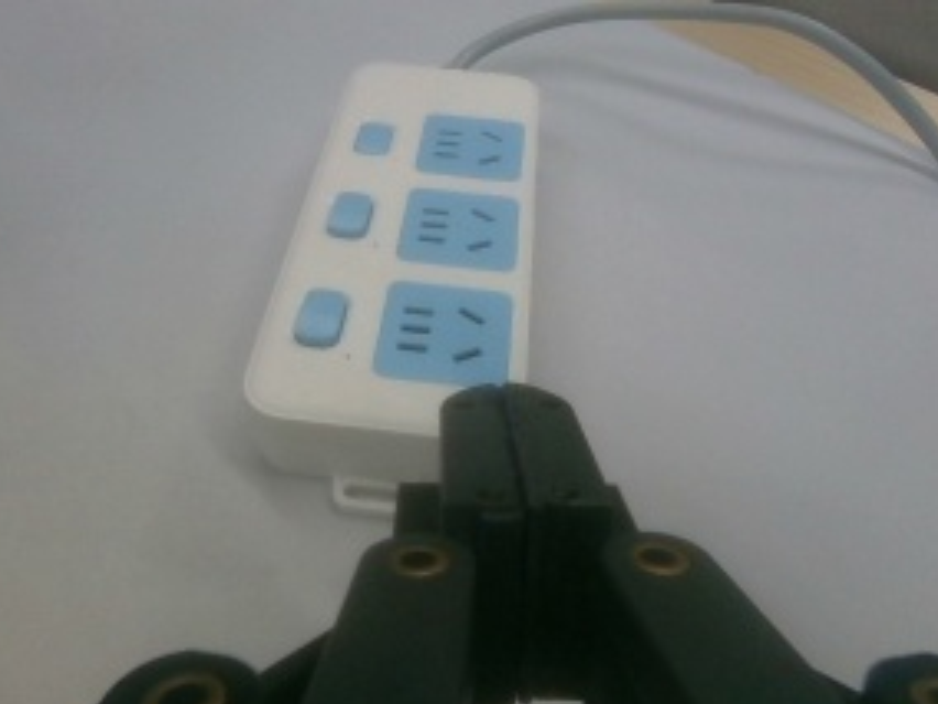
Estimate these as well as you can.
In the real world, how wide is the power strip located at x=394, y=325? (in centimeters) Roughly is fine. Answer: About 7 cm
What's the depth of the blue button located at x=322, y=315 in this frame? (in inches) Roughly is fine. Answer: About 7 in
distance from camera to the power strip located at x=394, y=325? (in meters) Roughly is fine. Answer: About 0.19 m
